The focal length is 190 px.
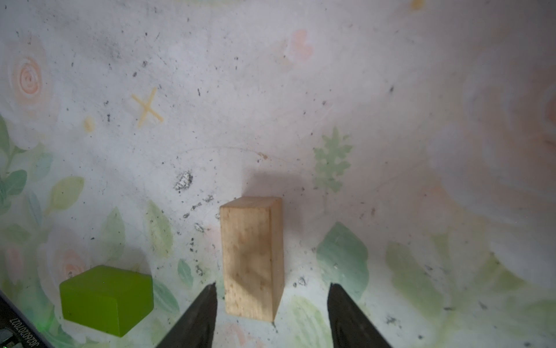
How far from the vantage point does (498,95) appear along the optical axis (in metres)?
0.09

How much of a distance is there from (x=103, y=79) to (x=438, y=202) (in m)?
0.25

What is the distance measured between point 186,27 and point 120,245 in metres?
0.17

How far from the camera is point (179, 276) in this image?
0.16 m

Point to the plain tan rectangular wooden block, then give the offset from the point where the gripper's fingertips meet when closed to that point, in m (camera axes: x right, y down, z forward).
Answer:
[252,259], offset (-0.010, -0.011, 0.014)

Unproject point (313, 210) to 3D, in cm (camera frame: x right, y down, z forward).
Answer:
(2.5, 1.6, 12.3)

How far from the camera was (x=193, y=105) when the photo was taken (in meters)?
0.14

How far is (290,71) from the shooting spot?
117 millimetres

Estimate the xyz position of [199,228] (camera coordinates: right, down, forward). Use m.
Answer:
(-0.055, 0.031, 0.146)

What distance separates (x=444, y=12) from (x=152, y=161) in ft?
0.64

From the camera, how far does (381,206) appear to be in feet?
0.37

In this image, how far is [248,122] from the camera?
0.13 meters

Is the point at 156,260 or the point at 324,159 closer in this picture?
the point at 324,159

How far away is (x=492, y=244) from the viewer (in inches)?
3.92

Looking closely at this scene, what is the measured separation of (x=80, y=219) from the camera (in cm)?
18.1

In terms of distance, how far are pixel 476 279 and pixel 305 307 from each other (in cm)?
9.6

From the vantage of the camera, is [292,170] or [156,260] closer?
[292,170]
